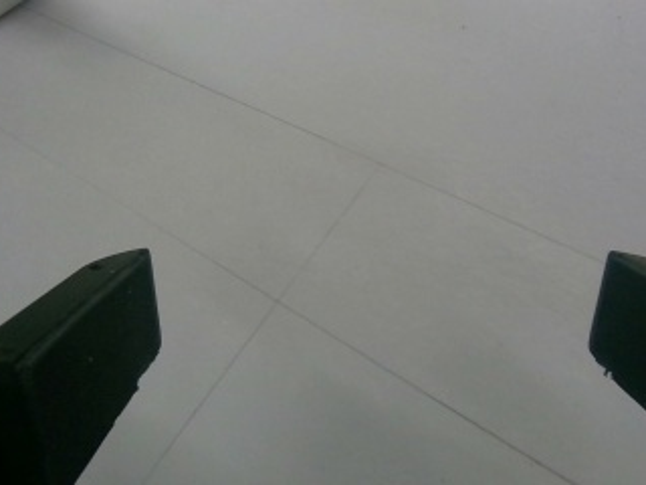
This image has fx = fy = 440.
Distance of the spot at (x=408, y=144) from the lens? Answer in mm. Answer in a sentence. The depth is 240 mm.
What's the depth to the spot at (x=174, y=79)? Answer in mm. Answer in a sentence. That's 287 mm.
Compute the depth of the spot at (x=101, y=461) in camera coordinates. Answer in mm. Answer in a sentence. That's 179 mm.
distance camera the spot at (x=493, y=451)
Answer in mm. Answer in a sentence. It's roughly 164 mm from the lens.
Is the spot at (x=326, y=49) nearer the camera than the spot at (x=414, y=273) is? no
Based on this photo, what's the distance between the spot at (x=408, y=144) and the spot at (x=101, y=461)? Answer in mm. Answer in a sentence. I'd say 207 mm.
